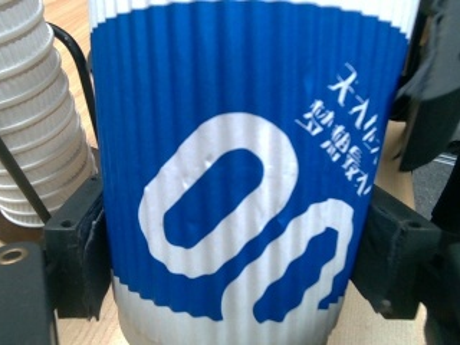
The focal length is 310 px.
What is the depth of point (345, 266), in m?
0.066
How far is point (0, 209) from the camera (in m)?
0.233
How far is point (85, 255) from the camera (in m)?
0.068
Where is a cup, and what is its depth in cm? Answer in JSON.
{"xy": [246, 85], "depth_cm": 4.7}
